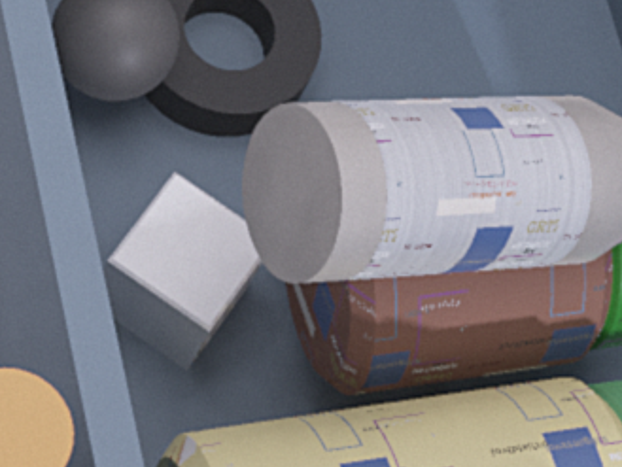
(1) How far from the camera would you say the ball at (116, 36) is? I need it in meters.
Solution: 0.786
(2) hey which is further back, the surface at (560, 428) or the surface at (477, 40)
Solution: surface at (477, 40)
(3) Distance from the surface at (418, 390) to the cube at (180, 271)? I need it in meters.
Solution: 0.099
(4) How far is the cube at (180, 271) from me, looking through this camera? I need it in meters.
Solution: 0.776
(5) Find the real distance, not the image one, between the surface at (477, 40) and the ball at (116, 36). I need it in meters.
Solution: 0.155
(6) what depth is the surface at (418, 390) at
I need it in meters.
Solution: 0.823
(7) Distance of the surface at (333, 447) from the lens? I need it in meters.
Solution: 0.724
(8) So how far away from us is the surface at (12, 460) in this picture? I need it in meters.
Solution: 0.542
